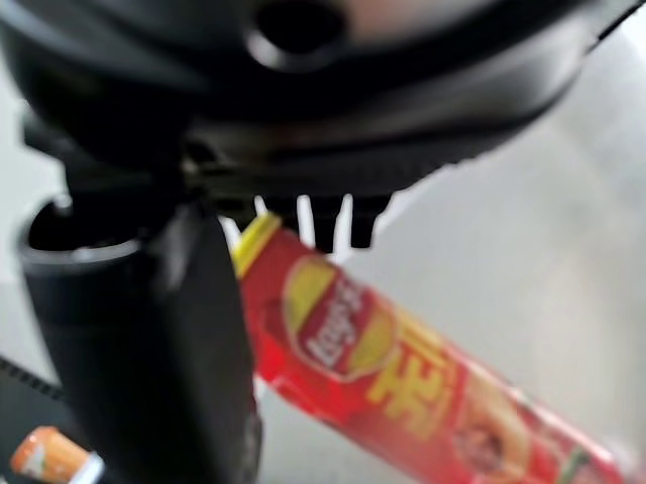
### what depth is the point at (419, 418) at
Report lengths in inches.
4.1 inches

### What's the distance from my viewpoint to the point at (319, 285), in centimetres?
10.7 centimetres

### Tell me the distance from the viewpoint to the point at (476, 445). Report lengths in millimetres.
107 millimetres

